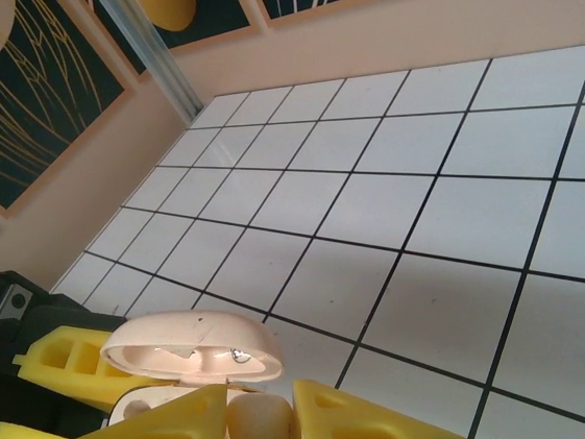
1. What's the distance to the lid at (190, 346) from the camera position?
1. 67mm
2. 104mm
2
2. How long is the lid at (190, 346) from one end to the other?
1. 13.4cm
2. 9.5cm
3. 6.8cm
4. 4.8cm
4
